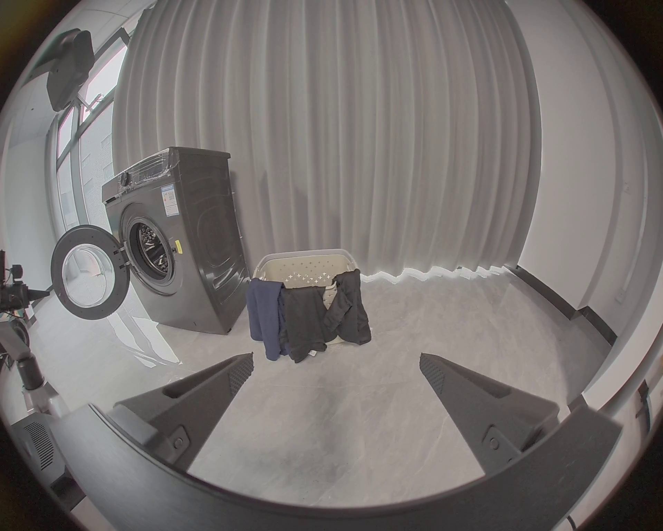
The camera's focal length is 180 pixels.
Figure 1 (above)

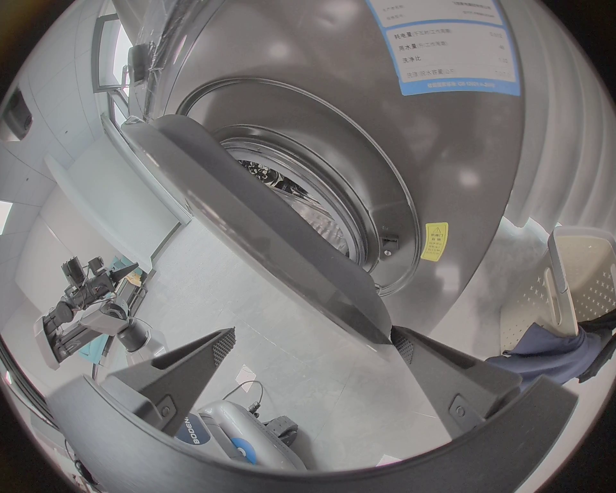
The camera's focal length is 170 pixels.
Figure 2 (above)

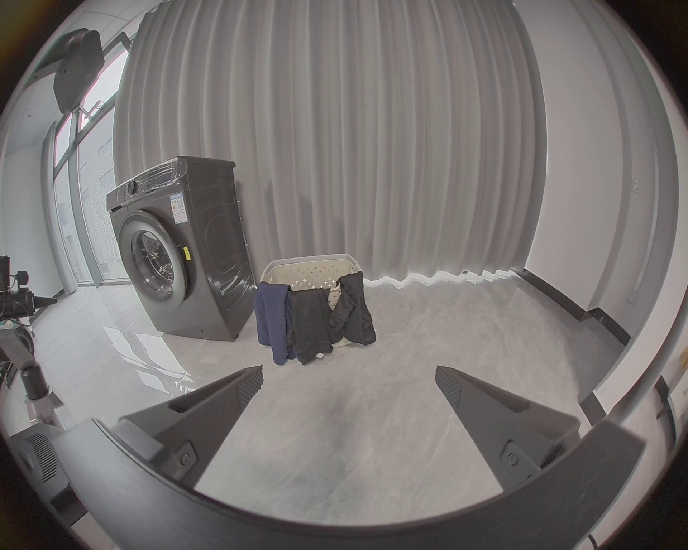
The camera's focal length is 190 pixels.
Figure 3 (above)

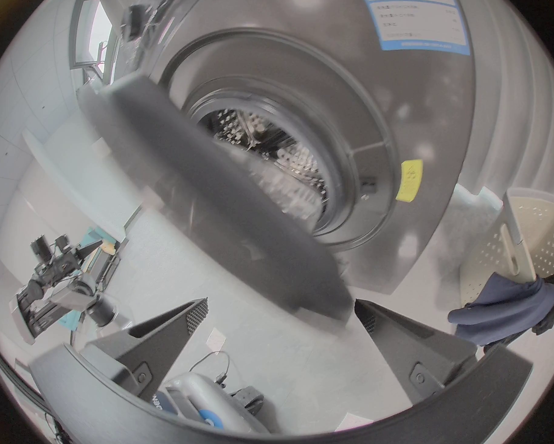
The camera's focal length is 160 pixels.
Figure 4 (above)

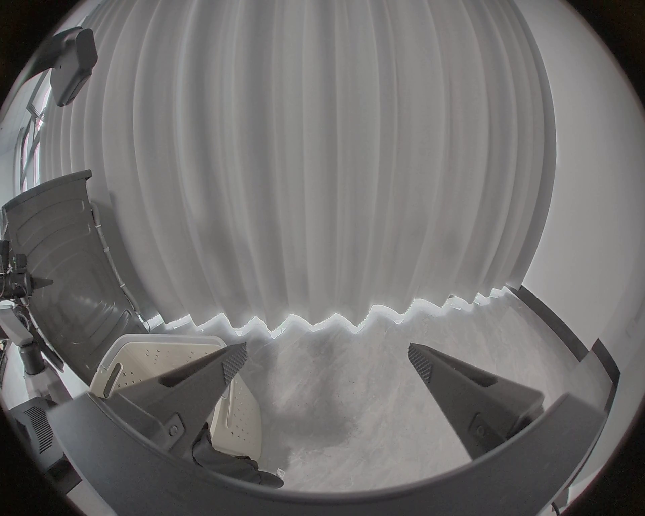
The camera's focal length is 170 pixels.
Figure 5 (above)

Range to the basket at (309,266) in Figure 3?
Measured from the camera, the basket at (309,266) in Figure 3 is 34 inches away.

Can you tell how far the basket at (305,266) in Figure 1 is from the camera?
Seen from the camera, the basket at (305,266) in Figure 1 lies at a depth of 33 inches.

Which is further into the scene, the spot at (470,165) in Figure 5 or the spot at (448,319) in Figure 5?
Measured from the camera, the farther of the spot at (470,165) in Figure 5 and the spot at (448,319) in Figure 5 is the spot at (448,319) in Figure 5.

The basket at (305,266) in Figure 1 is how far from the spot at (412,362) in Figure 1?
In the real scene, the spot at (412,362) in Figure 1 and the basket at (305,266) in Figure 1 are separated by 25 inches, point to point.

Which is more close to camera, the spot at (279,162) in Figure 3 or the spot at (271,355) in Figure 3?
In the comparison between the spot at (279,162) in Figure 3 and the spot at (271,355) in Figure 3, the closer to the camera is the spot at (271,355) in Figure 3.

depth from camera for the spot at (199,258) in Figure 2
From where the picture was taken, the spot at (199,258) in Figure 2 is about 60 inches away.

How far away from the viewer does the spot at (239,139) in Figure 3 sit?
Seen from the camera, the spot at (239,139) in Figure 3 lies at a depth of 33 inches.

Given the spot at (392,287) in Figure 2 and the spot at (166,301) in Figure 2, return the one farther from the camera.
Of the two, the spot at (392,287) in Figure 2 and the spot at (166,301) in Figure 2, the farther is the spot at (166,301) in Figure 2.

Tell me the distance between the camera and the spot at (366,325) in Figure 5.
The spot at (366,325) in Figure 5 has a depth from the camera of 32 inches.

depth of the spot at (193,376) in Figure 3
The distance from the camera to the spot at (193,376) in Figure 3 is 24 inches.

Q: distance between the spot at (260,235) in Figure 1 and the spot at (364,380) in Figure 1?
distance from the spot at (260,235) in Figure 1 to the spot at (364,380) in Figure 1 is roughly 41 inches

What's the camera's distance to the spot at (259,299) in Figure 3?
The spot at (259,299) in Figure 3 lies at roughly 24 inches from the camera.

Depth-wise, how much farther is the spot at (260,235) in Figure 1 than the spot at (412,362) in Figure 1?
Behind the spot at (412,362) in Figure 1, at a greater camera distance, sits the spot at (260,235) in Figure 1, by 20 inches.

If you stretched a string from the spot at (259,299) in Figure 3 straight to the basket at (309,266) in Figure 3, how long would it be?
The distance from the spot at (259,299) in Figure 3 to the basket at (309,266) in Figure 3 is 12 inches.

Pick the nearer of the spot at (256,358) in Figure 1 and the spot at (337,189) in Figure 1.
Comparing the spot at (256,358) in Figure 1 and the spot at (337,189) in Figure 1, the smaller distance from the camera belongs to the spot at (256,358) in Figure 1.

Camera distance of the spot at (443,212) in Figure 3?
The spot at (443,212) in Figure 3 has a depth from the camera of 43 inches.

